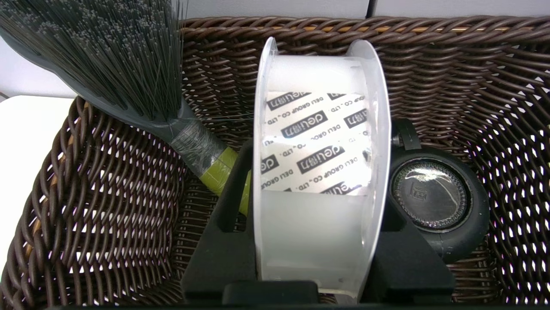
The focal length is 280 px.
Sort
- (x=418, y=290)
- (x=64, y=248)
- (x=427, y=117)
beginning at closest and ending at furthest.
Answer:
1. (x=418, y=290)
2. (x=64, y=248)
3. (x=427, y=117)

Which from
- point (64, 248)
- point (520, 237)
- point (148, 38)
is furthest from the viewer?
point (520, 237)

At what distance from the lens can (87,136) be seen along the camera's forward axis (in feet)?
0.533

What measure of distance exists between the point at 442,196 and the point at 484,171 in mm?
79

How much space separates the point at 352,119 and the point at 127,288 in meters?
0.171

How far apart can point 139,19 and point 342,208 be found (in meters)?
0.107

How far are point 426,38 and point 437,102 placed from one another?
5.6cm

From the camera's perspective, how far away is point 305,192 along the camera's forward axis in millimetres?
75

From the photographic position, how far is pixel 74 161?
0.504ft

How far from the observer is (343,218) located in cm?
7.5

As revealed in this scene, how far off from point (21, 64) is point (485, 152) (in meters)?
0.419

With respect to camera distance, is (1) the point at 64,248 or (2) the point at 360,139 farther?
(1) the point at 64,248

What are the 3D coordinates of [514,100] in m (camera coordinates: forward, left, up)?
(0.176, -0.154, 0.036)

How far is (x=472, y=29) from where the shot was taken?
151mm

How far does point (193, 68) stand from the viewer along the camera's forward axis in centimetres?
20.1

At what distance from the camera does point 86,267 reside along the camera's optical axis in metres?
0.153

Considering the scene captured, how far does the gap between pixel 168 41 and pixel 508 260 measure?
0.237 meters

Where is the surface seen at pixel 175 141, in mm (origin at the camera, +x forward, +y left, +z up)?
(163, 58, 9)

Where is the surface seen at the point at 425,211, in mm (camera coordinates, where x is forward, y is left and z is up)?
(153, -84, -30)

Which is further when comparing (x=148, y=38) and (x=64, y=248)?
(x=64, y=248)

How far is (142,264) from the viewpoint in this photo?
18.8cm

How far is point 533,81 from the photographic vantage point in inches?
6.40

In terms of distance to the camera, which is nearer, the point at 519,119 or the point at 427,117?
the point at 519,119
